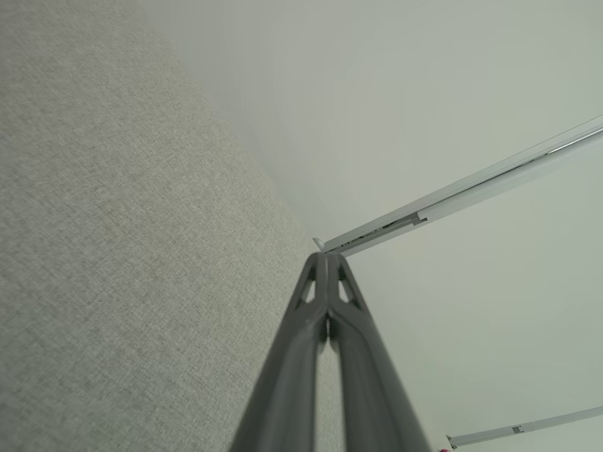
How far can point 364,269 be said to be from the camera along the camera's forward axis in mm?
802

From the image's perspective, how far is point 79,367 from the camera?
13.8 centimetres

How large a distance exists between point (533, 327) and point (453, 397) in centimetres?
37.5

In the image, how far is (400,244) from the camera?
744mm

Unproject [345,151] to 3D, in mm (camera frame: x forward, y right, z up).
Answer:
(657, 93, 160)

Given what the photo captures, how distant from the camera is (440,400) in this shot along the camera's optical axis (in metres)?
1.006

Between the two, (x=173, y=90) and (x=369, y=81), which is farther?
(x=369, y=81)

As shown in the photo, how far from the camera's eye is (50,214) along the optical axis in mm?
154

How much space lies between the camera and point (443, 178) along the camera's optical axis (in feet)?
2.103

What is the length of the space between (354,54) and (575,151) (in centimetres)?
47.4

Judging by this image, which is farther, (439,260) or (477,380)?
(477,380)

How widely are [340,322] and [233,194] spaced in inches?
9.25

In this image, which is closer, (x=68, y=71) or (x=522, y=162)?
(x=68, y=71)

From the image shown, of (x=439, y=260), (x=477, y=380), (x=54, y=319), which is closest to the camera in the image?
(x=54, y=319)

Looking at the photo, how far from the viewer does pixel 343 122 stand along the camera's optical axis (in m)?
0.628

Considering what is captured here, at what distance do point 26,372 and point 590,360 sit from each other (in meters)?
1.206

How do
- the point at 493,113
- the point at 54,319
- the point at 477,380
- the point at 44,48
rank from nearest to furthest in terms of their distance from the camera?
1. the point at 54,319
2. the point at 44,48
3. the point at 493,113
4. the point at 477,380

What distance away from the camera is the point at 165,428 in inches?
6.10

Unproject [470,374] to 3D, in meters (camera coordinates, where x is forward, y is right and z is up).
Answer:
(0.918, 0.522, -0.461)

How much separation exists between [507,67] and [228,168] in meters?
0.537

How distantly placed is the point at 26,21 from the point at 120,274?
0.170m

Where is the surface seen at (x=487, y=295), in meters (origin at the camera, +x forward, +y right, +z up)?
(0.767, 0.483, -0.183)

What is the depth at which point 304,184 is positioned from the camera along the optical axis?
0.716 metres
